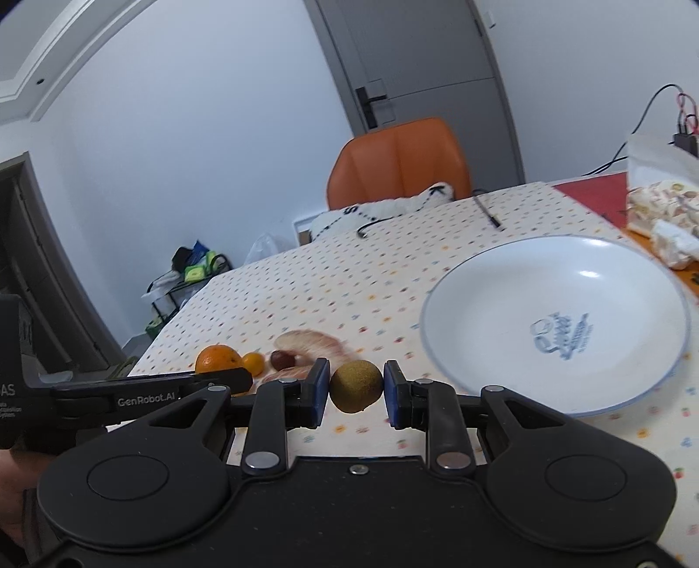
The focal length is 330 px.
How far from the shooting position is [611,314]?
20.1 centimetres

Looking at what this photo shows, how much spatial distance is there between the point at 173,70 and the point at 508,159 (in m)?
2.060

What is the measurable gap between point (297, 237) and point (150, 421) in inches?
72.45

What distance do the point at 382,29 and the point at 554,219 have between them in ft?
5.139

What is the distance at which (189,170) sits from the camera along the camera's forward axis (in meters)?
1.716

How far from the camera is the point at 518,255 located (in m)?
0.280

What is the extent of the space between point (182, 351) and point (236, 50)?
69.83 inches

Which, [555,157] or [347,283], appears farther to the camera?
[555,157]

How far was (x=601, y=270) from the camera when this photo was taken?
0.229 metres

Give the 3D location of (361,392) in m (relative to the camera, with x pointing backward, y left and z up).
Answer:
(-0.118, -0.001, -0.039)

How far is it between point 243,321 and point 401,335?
9.40 inches

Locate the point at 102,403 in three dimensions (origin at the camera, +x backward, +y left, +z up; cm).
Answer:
(-11.4, 12.4, -5.5)

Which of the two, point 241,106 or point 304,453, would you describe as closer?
point 304,453

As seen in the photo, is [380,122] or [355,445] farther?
[380,122]

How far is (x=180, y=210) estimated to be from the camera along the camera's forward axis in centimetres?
183.4

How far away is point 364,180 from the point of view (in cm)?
102.6

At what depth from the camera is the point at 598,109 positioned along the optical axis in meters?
0.740

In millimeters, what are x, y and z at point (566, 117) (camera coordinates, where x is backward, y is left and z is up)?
(-963, -814, 673)

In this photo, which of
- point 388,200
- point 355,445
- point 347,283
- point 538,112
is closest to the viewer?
point 355,445

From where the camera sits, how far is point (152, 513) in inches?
1.39

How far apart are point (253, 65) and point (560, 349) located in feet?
6.267

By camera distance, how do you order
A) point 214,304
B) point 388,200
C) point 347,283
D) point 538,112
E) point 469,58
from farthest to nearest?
point 469,58, point 538,112, point 388,200, point 214,304, point 347,283

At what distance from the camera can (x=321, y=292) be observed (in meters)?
0.425
